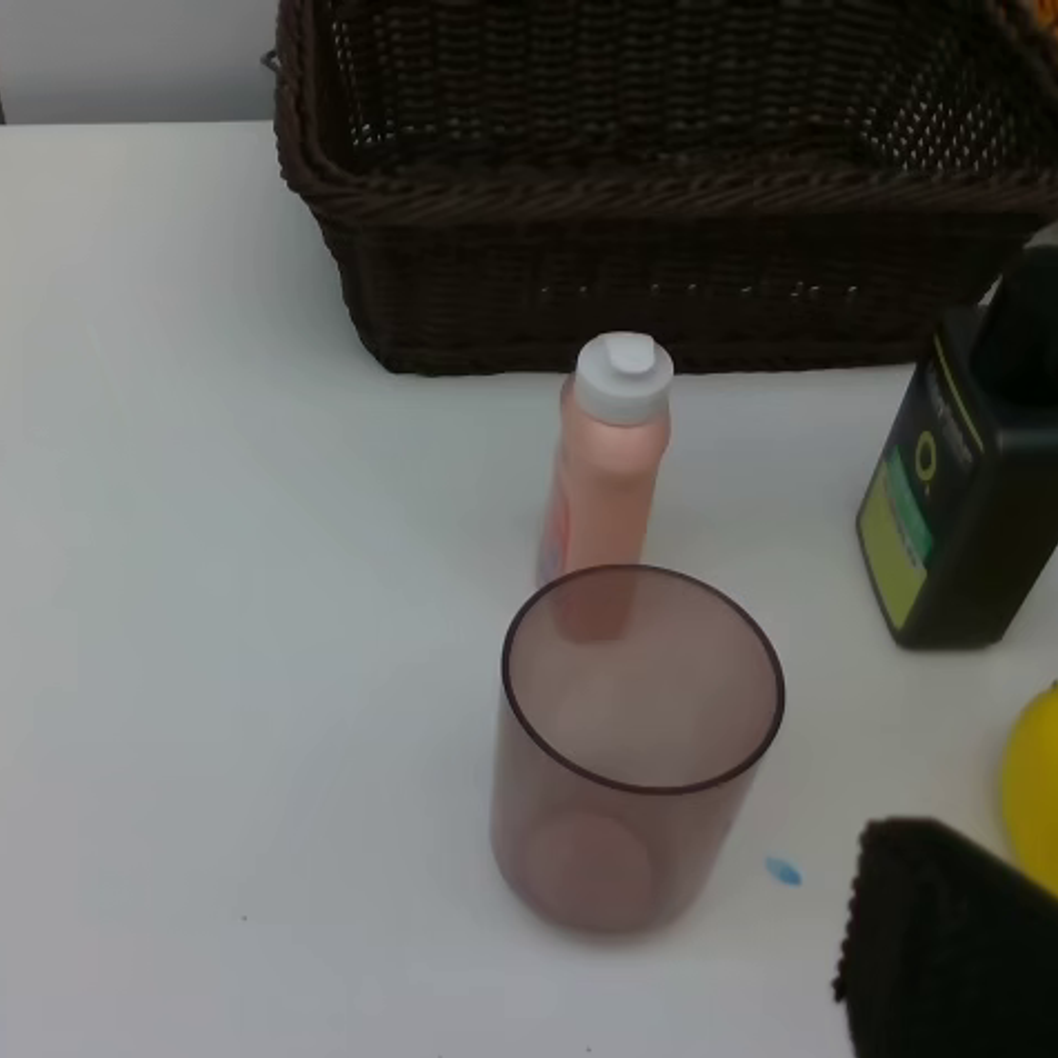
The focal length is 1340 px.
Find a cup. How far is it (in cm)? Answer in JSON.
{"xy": [641, 743], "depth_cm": 37.9}
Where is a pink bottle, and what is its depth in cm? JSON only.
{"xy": [614, 474], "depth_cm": 39.9}
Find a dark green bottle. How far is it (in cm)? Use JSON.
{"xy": [972, 503], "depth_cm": 40.2}
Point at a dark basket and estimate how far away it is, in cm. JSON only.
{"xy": [652, 201], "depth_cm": 47.2}
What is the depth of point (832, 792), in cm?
43.7
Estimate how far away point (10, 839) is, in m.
0.425
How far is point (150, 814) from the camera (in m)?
0.430
